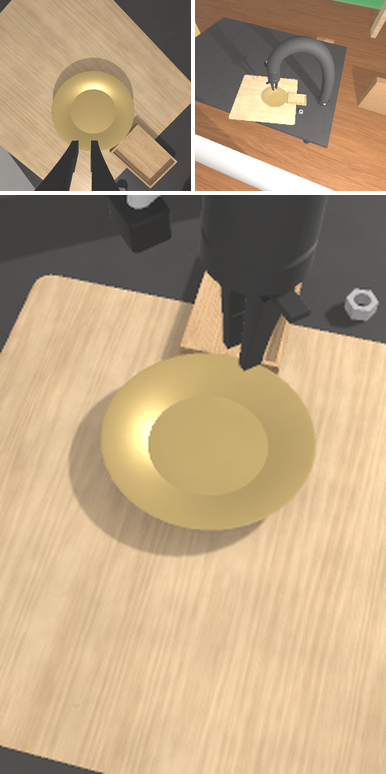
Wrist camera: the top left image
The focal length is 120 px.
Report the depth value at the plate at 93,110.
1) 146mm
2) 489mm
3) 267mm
3)
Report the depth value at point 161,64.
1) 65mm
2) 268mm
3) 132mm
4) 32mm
2)
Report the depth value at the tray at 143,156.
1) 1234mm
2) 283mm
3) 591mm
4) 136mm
2)
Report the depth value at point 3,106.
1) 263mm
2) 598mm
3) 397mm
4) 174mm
1)
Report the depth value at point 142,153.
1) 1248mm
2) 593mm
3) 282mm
3)
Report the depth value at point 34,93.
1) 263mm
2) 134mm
1)
